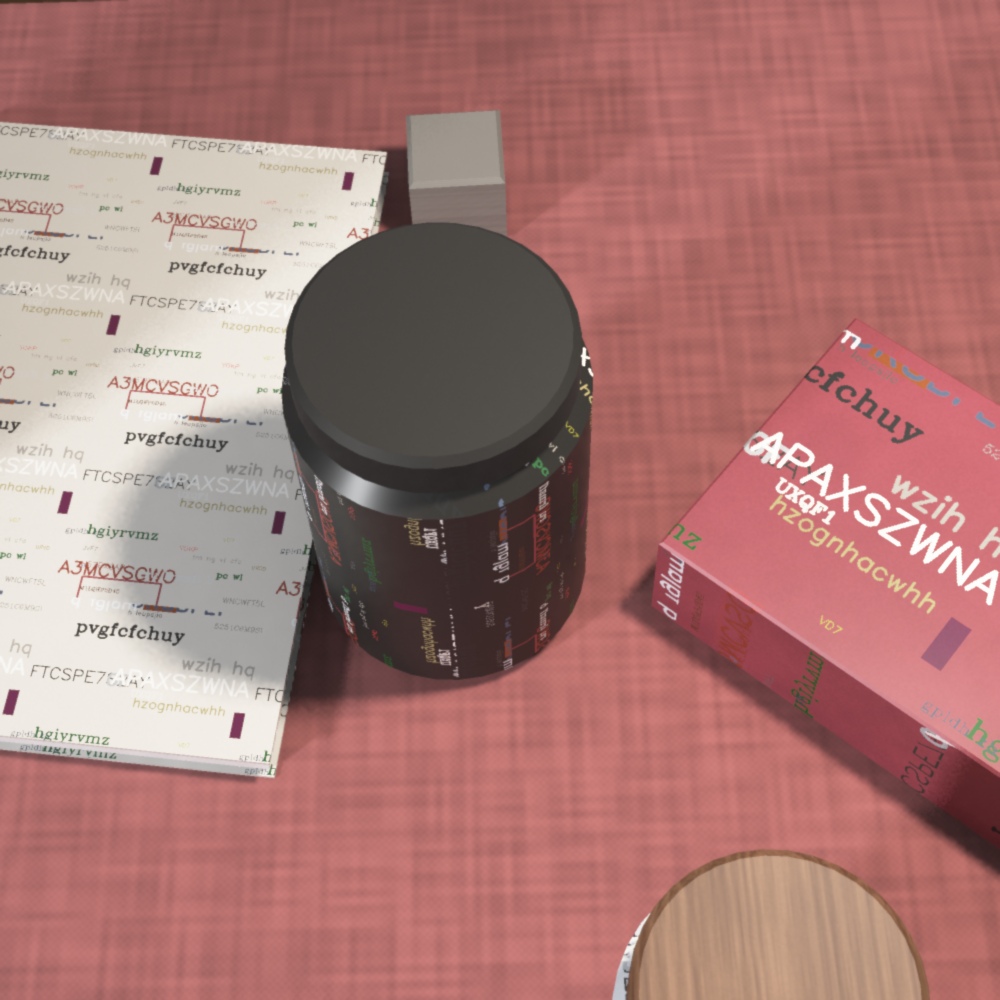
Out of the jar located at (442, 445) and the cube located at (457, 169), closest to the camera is the jar.
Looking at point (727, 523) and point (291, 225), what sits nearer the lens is point (727, 523).
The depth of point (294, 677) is 0.50 metres.
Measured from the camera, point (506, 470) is 0.41 metres away.
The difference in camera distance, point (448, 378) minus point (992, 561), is -0.06 metres.
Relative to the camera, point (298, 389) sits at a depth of 0.41 metres.
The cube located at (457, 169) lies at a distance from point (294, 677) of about 0.16 metres.
